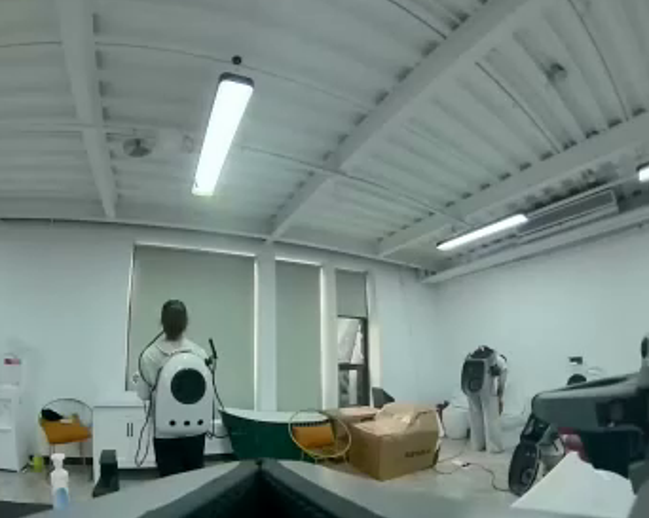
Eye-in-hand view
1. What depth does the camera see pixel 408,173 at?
I'd say 2.92 m.
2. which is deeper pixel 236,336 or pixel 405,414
Pixel 236,336 sits farther back.
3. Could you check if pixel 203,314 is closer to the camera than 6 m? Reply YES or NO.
YES
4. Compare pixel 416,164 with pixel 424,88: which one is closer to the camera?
The closer one is pixel 424,88.
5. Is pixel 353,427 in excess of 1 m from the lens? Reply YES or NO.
YES
